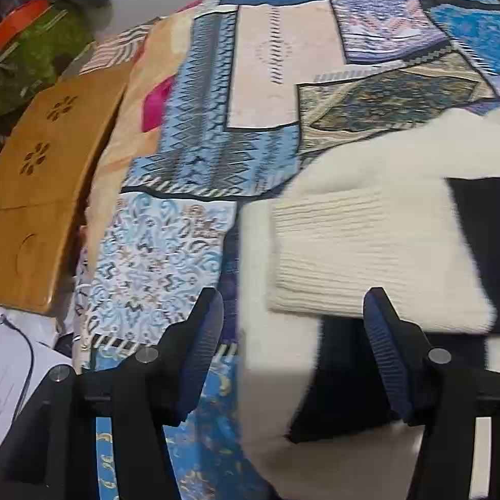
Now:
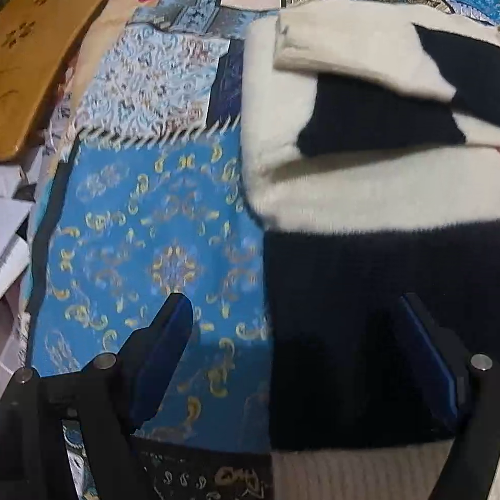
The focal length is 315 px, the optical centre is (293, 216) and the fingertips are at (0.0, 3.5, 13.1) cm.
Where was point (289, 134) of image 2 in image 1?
[283, 424]
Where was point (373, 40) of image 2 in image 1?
[393, 226]
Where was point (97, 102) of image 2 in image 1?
[104, 306]
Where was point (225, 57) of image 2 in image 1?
[230, 237]
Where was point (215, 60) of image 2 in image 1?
[220, 235]
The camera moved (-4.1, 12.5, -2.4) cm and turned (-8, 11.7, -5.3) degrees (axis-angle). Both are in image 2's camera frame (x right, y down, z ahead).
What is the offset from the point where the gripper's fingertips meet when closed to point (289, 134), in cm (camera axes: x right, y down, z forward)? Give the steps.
In image 1: (283, 424)
Lens distortion: too large to triangulate
Depth ≈ 17.0 cm
Right of the camera = (x − centre x) × depth ÷ focal length = (289 − 293) × 17.0 ÷ 315 = -0.2 cm
Down from the camera = (y − centre y) × depth ÷ focal length = (134 − 216) × 17.0 ÷ 315 = -4.4 cm
From the fingertips = (right, down, depth) − fingertips = (-0.2, -4.4, 17.0) − (0.0, 3.5, 13.1) = (-0.2, -7.9, 3.9) cm
Would the fingertips close on that exact spot? no
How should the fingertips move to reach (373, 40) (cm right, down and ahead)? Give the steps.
In image 1: (393, 226)
Lens distortion: too large to triangulate
Depth ≈ 20.3 cm
Right of the camera ≈ 6.0 cm
Down from the camera ≈ -13.2 cm
From the fingertips = (right, down, depth) − fingertips = (6.0, -13.2, 20.3) − (0.0, 3.5, 13.1) = (6.0, -16.7, 7.2) cm
Would the fingertips close on that exact spot? no
